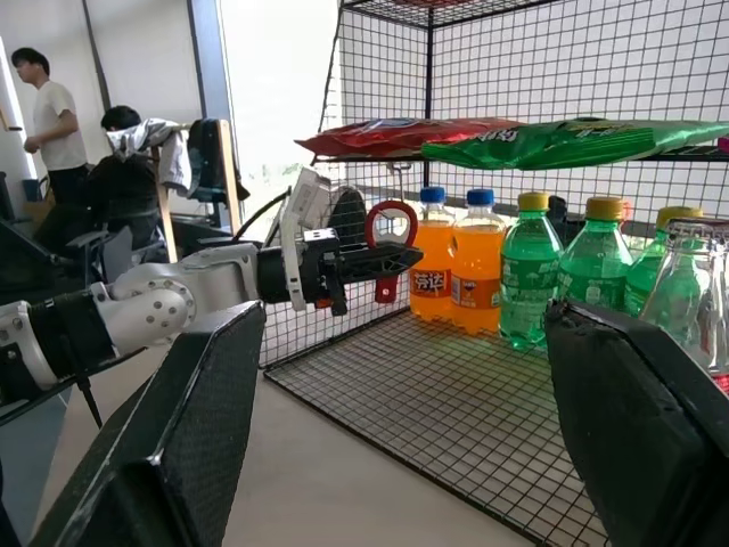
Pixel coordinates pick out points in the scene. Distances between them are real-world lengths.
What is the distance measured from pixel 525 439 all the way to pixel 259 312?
295 mm

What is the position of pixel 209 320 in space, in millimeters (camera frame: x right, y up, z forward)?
(-28, -9, 85)

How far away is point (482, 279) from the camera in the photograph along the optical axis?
46.8 cm

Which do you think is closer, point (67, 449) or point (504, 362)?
point (67, 449)

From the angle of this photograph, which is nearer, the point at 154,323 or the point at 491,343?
the point at 154,323

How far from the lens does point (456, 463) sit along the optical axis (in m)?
0.313

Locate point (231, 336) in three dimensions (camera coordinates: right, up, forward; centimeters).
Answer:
(-2.3, -1.2, 8.0)

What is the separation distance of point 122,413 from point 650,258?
0.390 m

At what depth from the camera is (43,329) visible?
0.295m

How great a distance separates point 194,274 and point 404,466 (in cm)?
21.1

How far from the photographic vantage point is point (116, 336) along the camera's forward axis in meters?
0.312

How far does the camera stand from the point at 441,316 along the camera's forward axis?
0.523m

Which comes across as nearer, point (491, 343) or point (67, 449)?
point (67, 449)

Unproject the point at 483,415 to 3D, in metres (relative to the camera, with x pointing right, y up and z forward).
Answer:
(0.100, -0.116, 0.359)

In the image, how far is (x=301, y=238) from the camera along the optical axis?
0.365 meters

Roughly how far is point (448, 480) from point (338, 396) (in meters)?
0.128

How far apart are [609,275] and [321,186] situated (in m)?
0.253

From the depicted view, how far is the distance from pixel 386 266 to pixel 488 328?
6.94 inches

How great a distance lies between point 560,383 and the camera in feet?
0.291

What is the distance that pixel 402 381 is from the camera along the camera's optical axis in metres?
0.413

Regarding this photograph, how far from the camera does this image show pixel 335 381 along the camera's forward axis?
42.0cm
